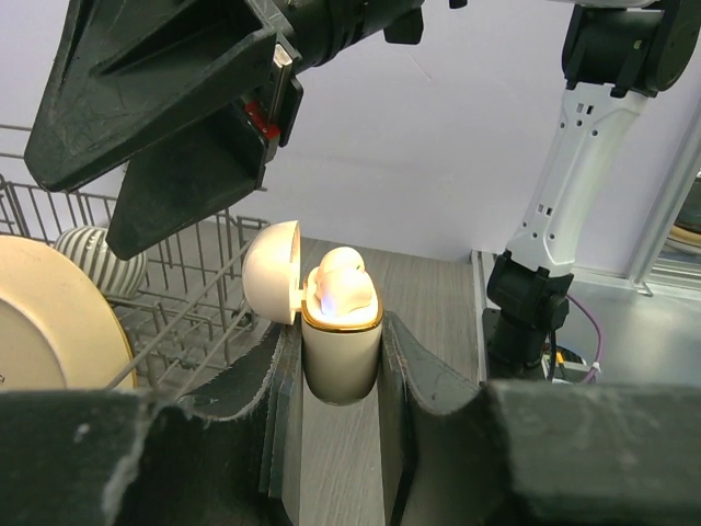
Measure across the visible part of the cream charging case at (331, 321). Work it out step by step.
Physical span ≈ 5.3 cm
Endpoints: (265, 229), (374, 381)
Span in the image = √((374 - 265)² + (381 - 229)²) = 187 px
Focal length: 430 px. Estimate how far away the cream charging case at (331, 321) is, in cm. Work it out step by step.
Distance = focal length × physical span / span in the image = 430 × 5.3 / 187 = 12.2 cm
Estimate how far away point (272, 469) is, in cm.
7.2
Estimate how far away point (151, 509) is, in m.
0.037
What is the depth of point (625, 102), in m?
0.391
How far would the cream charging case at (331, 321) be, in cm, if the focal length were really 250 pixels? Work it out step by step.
Distance = focal length × physical span / span in the image = 250 × 5.3 / 187 = 7.1 cm
